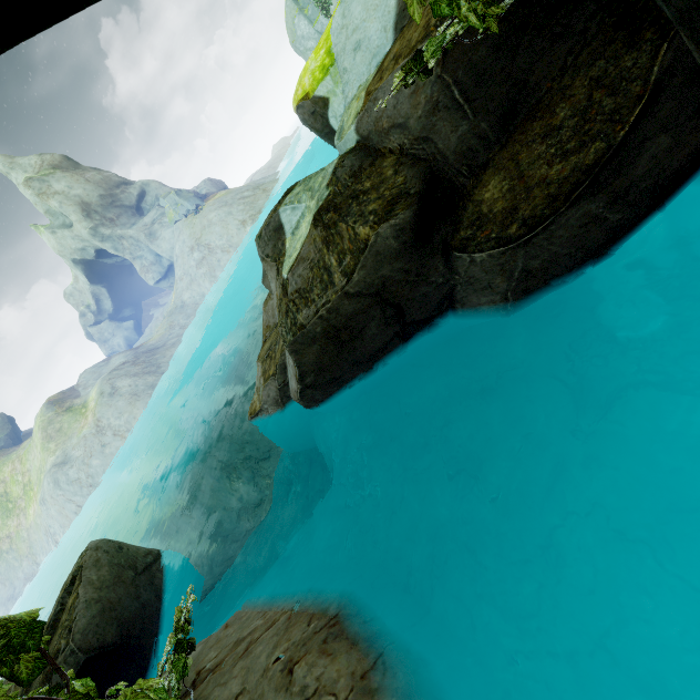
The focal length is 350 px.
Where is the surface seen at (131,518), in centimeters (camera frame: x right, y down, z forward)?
(-1779, 1375, 2886)

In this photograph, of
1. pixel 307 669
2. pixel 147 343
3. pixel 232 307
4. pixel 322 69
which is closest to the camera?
pixel 307 669

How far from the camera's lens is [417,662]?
2.74 meters

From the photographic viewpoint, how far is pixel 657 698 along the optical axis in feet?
6.49

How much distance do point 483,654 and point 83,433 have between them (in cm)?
4028

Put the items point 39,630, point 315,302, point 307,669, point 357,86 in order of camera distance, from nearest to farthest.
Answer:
point 39,630 → point 307,669 → point 315,302 → point 357,86

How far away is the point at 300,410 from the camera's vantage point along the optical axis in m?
6.78

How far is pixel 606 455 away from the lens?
270 cm

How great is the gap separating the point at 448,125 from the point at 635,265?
2.30 meters

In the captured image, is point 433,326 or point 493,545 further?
point 433,326

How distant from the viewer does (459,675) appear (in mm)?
2620

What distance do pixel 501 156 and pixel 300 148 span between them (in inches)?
3157

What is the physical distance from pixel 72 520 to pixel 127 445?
8.08 meters

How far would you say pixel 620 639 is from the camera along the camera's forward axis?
216cm

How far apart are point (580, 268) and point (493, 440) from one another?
1777 mm

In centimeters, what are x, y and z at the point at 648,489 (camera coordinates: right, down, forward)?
(204, 95, 241)

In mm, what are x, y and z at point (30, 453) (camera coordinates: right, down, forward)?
(-35228, 11429, 39182)

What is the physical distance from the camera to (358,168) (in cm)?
461

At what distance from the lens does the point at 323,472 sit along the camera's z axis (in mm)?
7837

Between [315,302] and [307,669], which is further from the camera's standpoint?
[315,302]

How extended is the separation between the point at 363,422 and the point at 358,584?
220 cm

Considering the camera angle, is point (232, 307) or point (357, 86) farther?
point (232, 307)

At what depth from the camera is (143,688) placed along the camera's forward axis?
2770 mm
